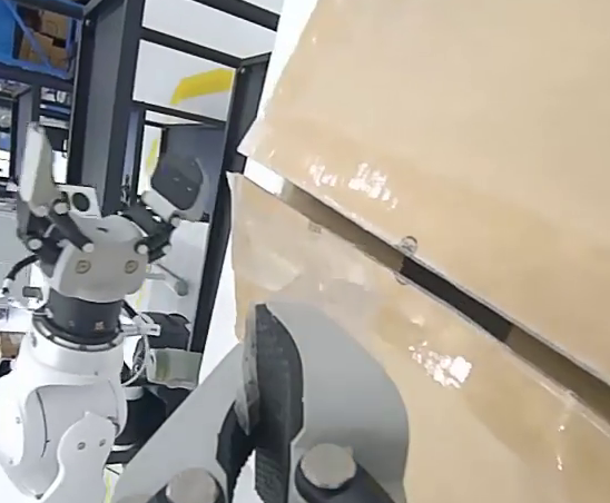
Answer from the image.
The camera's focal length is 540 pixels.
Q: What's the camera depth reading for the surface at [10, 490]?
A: Approximately 41.0 cm
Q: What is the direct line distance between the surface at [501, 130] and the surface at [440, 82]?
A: Approximately 4.3 cm
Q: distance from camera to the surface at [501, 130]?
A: Approximately 20.3 cm
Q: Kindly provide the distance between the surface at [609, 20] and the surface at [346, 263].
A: Approximately 14.4 cm
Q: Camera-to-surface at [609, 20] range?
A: Approximately 17.8 cm
